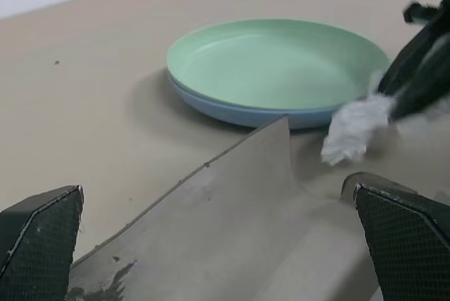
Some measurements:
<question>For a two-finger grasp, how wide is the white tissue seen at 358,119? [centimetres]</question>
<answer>about 2.6 centimetres</answer>
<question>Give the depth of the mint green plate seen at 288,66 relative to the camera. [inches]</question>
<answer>about 15.2 inches</answer>
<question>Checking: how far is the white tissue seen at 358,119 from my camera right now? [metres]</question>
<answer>about 0.238 metres</answer>
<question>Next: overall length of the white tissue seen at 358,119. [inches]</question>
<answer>about 2.1 inches</answer>
